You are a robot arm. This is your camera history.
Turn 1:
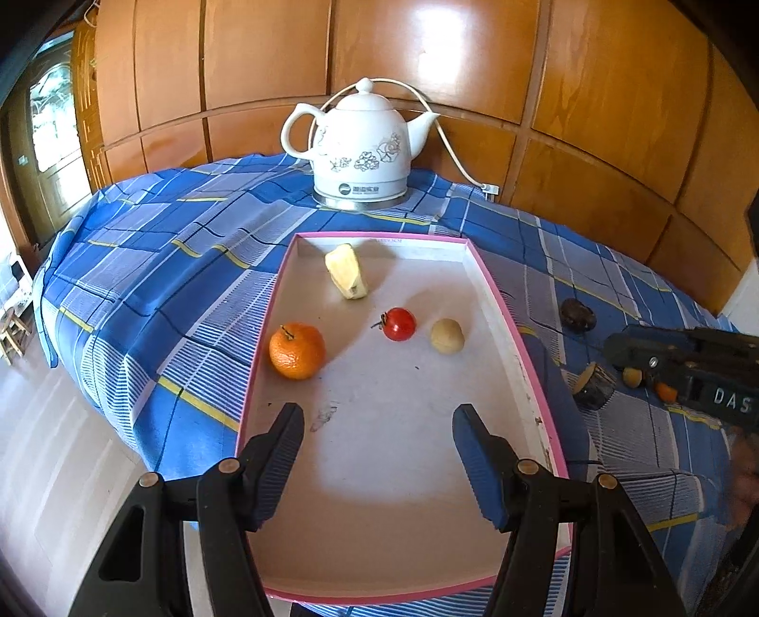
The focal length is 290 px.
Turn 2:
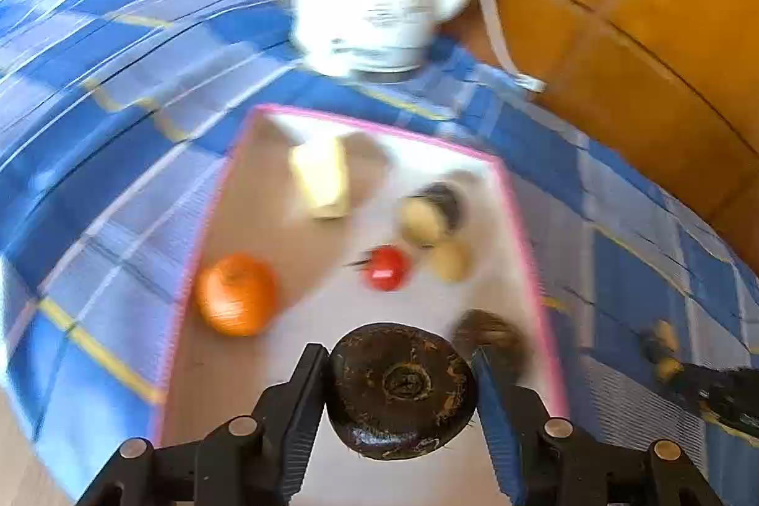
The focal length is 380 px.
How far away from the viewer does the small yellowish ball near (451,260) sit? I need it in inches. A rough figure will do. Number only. 9
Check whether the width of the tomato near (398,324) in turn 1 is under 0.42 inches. Nope.
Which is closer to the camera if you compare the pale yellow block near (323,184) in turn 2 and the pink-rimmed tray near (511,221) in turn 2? pale yellow block
